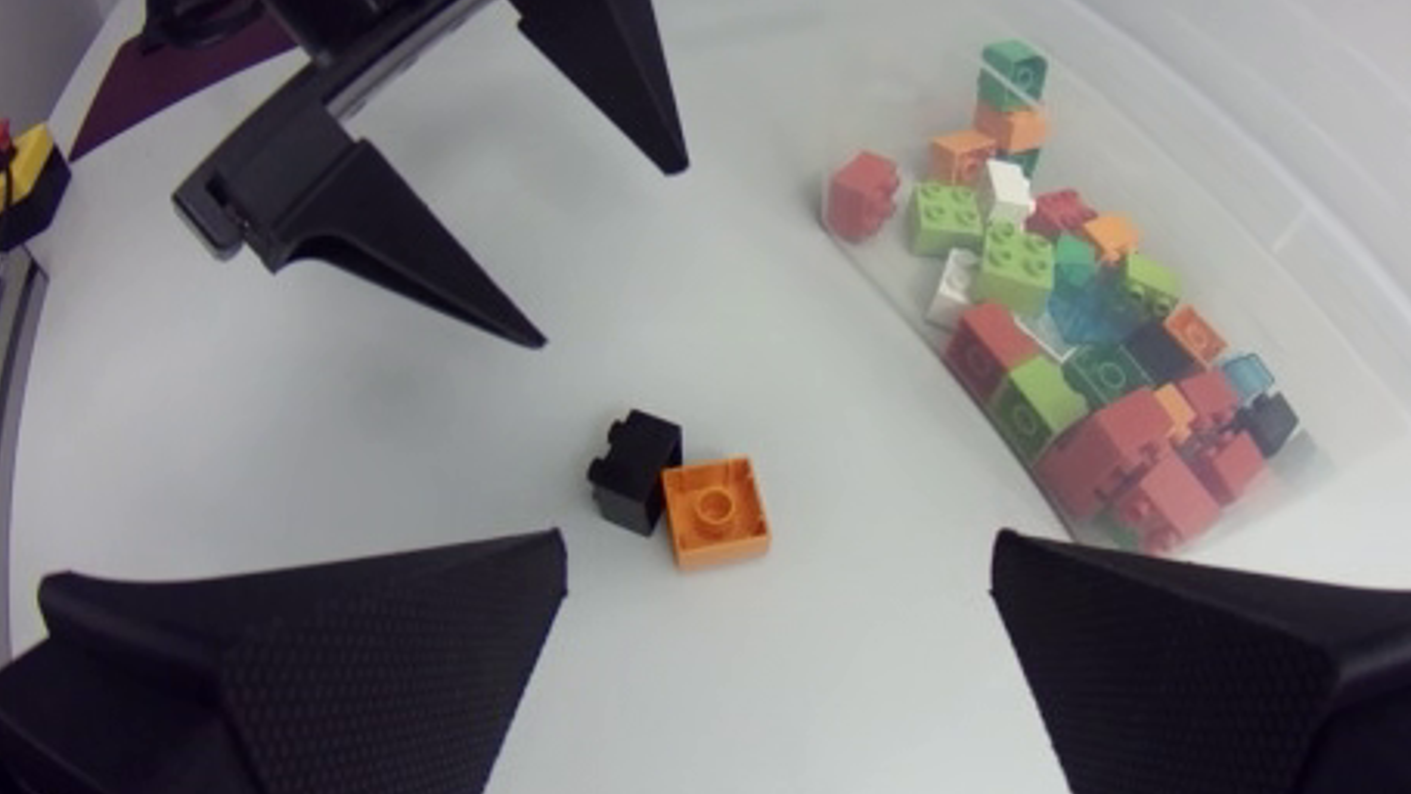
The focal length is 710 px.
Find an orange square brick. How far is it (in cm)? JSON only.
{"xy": [714, 513], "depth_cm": 24.3}
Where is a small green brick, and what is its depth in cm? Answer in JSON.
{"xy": [1012, 280], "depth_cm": 23.7}
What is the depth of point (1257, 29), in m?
0.236
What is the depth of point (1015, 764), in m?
0.210
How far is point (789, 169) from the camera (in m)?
0.371
